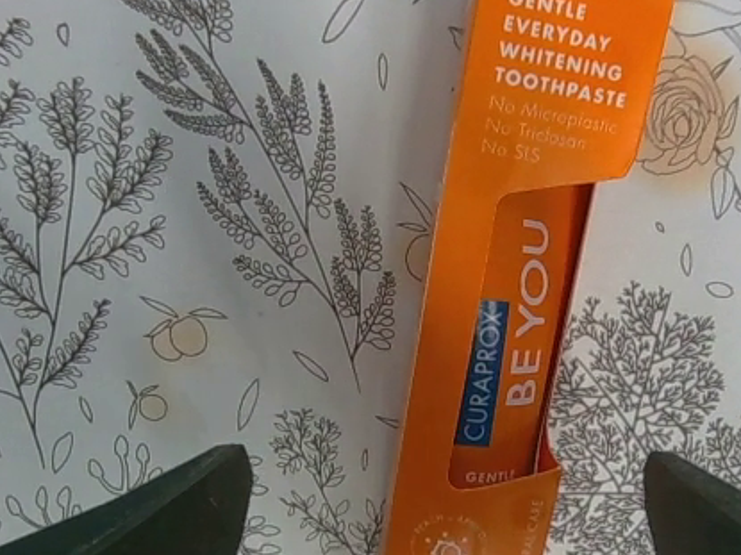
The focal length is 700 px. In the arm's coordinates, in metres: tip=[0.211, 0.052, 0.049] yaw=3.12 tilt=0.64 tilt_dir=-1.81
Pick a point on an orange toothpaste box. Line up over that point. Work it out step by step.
Orange toothpaste box: pixel (565, 36)
Where the gripper would land: (443, 467)
Gap right in the image ≈ 0.021 m
Gap up in the image ≈ 0.084 m
Image right, in the arm's axes = (cos(yaw), sin(yaw)) = (cos(3.12), sin(3.12)) = (-1.000, 0.022)
Image up, in the arm's axes = (-sin(yaw), cos(yaw)) = (-0.022, -1.000)
Move = gap right * image right + gap up * image up = 0.021 * (-1.000, 0.022) + 0.084 * (-0.022, -1.000) = (-0.023, -0.084) m
Goal = tip + move = (0.211, 0.052) + (-0.023, -0.084) = (0.188, -0.032) m
Distance to move = sqrt((-0.023)^2 + (-0.084)^2) = 0.087 m
Lined up before moving (within 0.02 m)? 0.087 >= 0.02, so no
